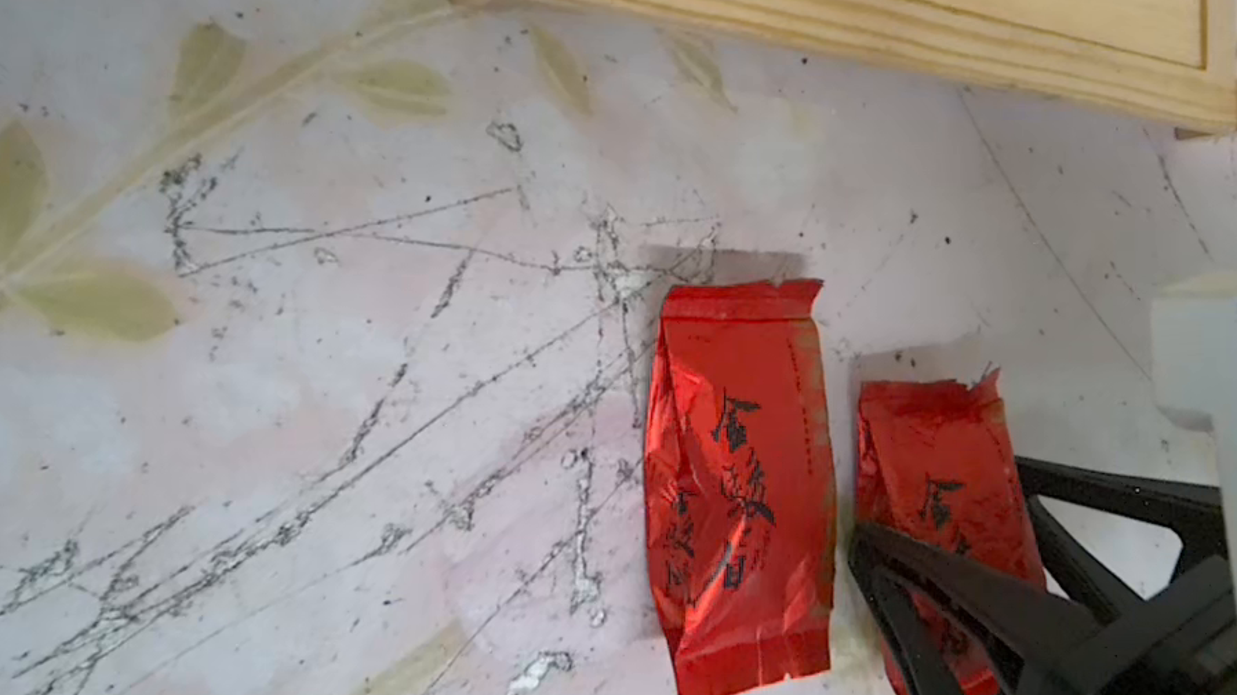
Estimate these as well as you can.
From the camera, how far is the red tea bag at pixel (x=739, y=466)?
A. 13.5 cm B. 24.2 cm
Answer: B
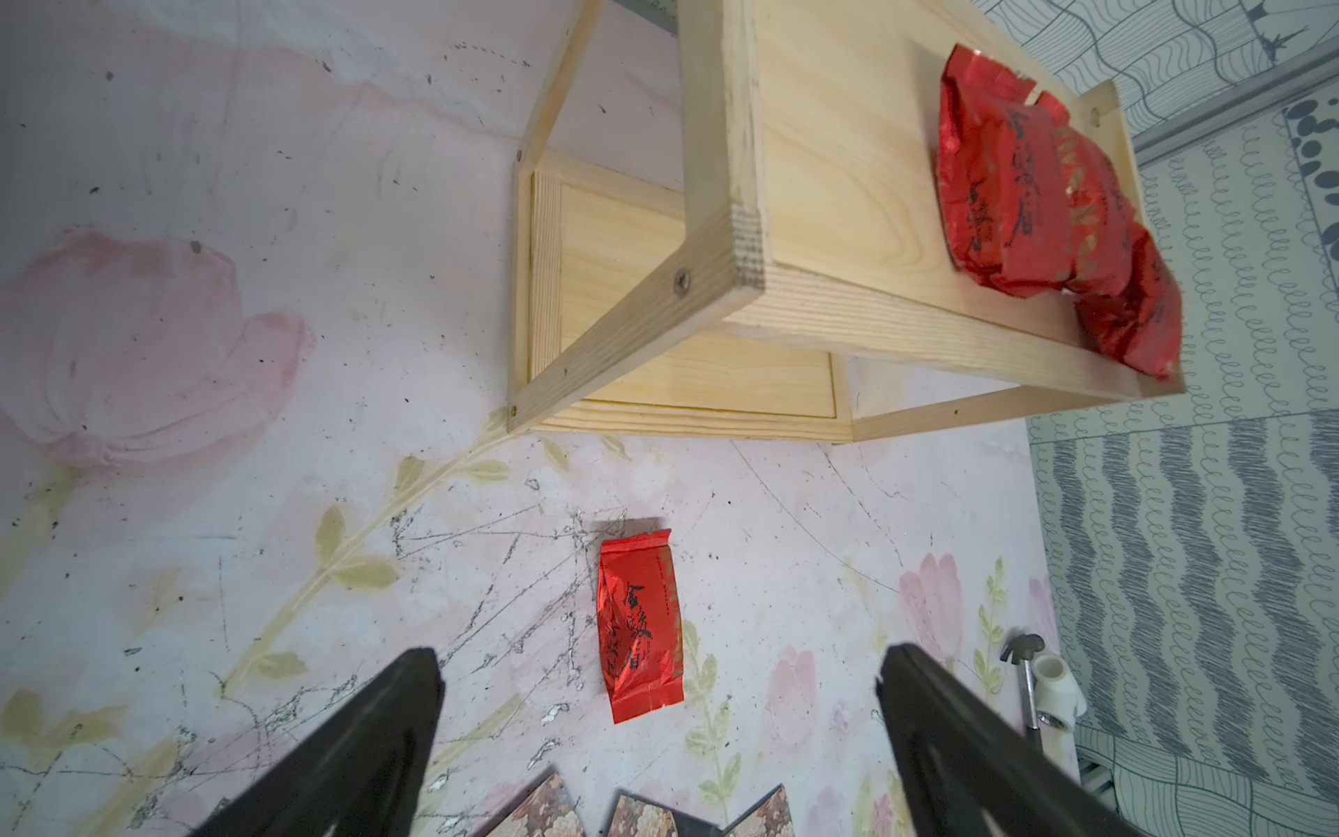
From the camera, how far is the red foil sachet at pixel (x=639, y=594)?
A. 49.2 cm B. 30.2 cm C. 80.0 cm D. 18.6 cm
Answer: B
